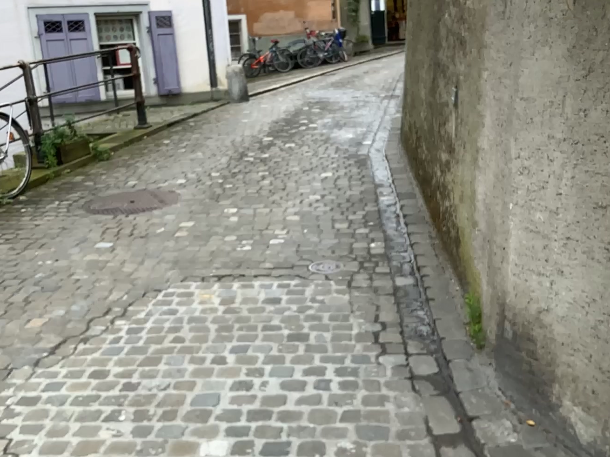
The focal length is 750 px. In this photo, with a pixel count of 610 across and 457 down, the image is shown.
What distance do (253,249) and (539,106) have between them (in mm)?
2404

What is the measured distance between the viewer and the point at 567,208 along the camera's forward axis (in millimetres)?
2211

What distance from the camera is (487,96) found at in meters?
2.71

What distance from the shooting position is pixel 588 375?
7.07 feet

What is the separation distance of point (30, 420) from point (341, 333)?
4.30 feet

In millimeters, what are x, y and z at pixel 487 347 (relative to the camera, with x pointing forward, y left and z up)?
(2838, -687, -448)

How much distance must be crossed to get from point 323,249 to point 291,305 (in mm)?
829

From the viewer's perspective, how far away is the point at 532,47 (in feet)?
7.70

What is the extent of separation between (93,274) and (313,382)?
181 cm

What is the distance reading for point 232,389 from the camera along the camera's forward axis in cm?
284

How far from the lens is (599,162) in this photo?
2068mm

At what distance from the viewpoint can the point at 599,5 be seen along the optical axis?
2035 millimetres

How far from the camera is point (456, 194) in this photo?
3.59m

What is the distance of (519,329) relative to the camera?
2.51 meters

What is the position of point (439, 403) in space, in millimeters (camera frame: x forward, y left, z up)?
(2656, -471, -616)

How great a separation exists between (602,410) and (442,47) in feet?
7.89

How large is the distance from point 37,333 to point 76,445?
1049 millimetres

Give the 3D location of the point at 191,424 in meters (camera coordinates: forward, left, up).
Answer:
(2.61, 0.40, -0.68)
